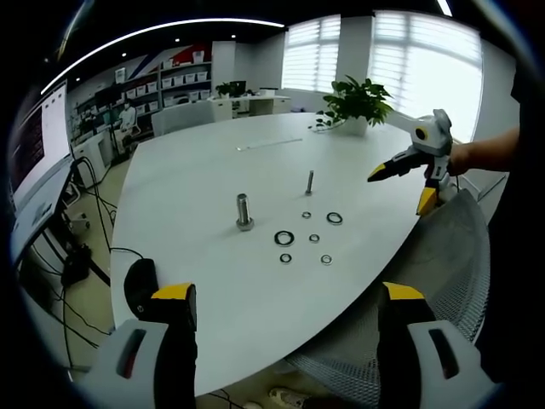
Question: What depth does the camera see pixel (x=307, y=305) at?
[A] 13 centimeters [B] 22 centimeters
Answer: B

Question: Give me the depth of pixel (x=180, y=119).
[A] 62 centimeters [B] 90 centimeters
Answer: B

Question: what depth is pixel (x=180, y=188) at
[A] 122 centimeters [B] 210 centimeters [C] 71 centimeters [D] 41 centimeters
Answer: D

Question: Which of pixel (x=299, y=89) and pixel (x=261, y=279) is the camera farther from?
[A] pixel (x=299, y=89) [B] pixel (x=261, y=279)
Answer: A

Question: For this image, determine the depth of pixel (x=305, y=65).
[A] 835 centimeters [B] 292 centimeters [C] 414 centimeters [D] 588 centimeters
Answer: B

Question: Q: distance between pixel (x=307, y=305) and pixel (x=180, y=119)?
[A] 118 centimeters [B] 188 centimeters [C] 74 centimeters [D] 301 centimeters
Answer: A

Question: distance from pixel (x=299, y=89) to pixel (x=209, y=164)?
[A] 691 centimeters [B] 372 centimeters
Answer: B

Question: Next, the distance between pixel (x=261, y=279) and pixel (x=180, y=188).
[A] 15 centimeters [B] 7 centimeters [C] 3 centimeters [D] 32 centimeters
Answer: D

